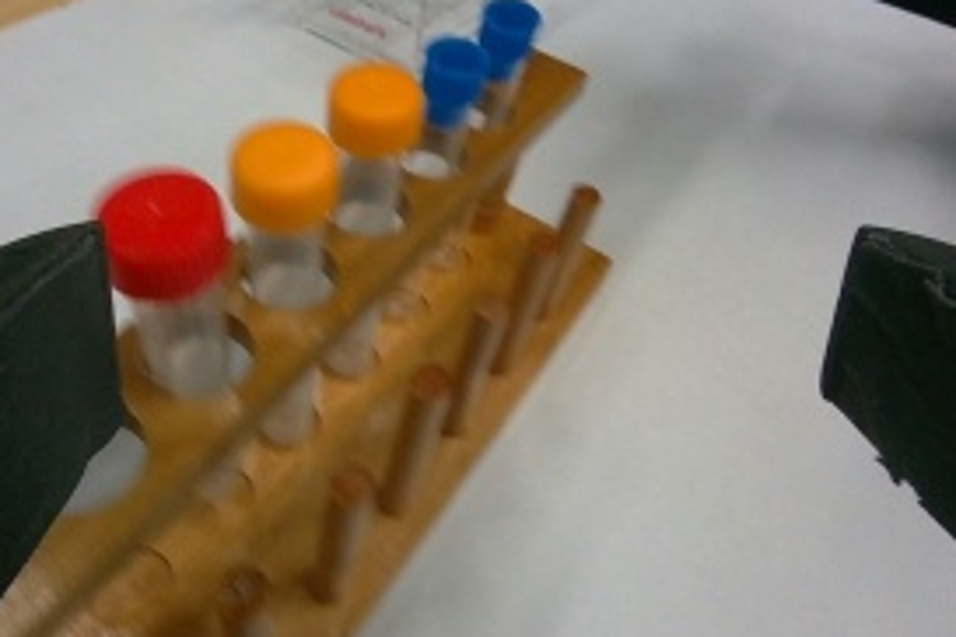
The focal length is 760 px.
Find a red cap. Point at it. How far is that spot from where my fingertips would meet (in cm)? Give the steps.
Where the fingertips would meet: at (463, 278), depth: about 11.4 cm
Red cap: at (159, 208), depth: about 11.9 cm
Ahead = object depth - fingertip depth = 11.9 - 11.4 = 0.5 cm
Right of the fingertips: about -4.7 cm
Down from the fingertips: about -1.1 cm
Total distance = sqrt(ahead^2 + right^2 + down^2) = sqrt(0.5^2 + (-4.7)^2 + (-1.1)^2) = 4.9 cm
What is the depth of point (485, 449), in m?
0.242
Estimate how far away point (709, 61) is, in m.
0.449
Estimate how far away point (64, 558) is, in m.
0.127
